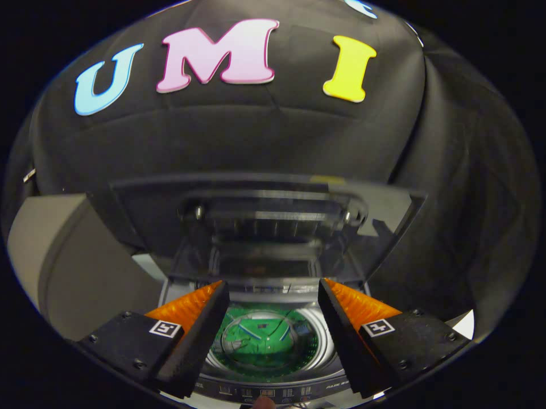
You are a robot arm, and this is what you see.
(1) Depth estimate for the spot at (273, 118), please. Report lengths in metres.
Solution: 0.518
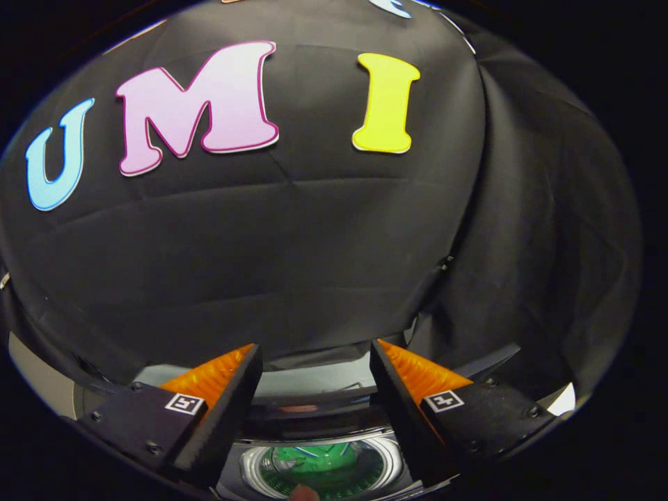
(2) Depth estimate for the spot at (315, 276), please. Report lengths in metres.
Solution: 0.610
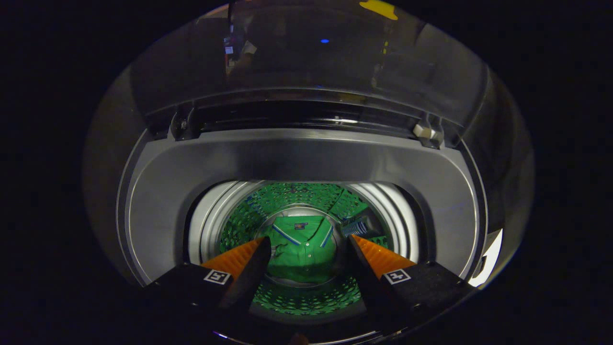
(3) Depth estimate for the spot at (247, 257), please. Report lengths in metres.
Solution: 0.105
